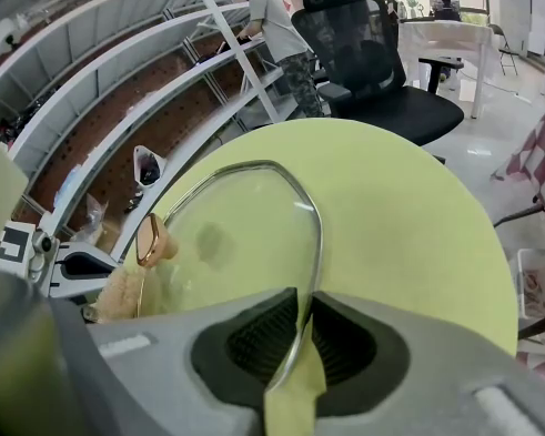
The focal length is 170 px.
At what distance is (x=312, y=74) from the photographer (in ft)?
4.691

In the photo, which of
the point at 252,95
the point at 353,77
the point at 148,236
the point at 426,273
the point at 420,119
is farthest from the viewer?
the point at 252,95

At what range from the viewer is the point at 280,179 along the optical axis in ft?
0.646

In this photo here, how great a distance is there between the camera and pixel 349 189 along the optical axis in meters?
0.144

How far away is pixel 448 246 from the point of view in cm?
7.7

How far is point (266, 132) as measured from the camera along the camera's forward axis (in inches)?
11.60

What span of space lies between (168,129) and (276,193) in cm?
188.6

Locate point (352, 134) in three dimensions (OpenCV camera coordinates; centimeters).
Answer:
(9.8, -10.6, 18.1)

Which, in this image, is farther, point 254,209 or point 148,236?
point 254,209

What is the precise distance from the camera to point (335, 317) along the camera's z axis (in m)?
0.078

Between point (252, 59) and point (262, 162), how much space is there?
2701 mm

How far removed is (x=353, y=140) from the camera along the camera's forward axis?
0.572 feet

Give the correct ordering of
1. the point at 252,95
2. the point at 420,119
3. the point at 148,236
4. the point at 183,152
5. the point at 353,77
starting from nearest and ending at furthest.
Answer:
the point at 148,236
the point at 420,119
the point at 353,77
the point at 183,152
the point at 252,95

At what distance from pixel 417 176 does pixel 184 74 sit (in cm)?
148.1

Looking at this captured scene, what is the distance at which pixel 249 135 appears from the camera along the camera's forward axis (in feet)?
1.079

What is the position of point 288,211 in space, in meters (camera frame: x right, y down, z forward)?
(0.015, -0.007, 0.167)

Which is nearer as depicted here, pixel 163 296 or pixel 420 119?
pixel 163 296

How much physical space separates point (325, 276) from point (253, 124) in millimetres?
2312

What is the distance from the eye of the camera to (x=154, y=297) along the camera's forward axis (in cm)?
20.9

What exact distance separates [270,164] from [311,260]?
0.142 metres

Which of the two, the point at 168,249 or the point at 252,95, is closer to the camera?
the point at 168,249

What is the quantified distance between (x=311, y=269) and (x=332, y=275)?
0.017m

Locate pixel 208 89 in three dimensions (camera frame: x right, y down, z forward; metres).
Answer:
(-0.793, -1.450, 1.609)
